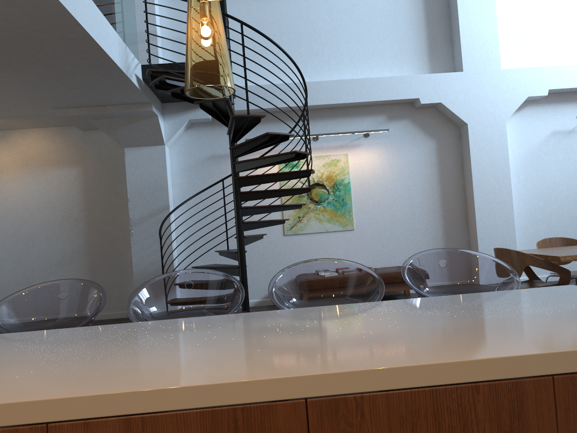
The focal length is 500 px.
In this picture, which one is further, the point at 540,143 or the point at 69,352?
the point at 540,143

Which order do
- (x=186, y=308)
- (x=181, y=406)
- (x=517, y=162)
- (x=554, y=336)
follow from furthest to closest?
(x=517, y=162)
(x=186, y=308)
(x=554, y=336)
(x=181, y=406)

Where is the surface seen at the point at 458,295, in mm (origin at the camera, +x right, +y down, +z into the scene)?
(683, 317, 2002)

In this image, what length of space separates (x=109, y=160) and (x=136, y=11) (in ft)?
7.44

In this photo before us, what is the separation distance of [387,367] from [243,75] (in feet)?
23.7

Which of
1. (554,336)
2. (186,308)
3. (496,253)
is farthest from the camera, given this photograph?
(496,253)

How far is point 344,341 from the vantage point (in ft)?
4.52

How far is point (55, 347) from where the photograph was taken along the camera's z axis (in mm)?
1605

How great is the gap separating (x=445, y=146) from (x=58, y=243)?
6.20m

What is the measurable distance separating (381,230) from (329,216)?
0.85 meters

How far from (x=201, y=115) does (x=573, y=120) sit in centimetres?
591

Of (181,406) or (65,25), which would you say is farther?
(65,25)

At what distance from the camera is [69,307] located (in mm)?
2429

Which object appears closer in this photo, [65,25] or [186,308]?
[186,308]

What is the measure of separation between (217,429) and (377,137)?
7.18 m

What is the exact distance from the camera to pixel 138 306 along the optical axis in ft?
7.46

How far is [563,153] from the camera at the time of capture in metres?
8.02

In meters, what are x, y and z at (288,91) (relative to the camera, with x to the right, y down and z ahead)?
(0.00, -1.89, 7.54)

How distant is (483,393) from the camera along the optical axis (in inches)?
44.1

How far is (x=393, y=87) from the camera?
7.61 metres

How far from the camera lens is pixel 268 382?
1.10m

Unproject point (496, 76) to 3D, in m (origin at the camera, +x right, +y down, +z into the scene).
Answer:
(3.20, -2.15, 7.69)

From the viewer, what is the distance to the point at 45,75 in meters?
5.30
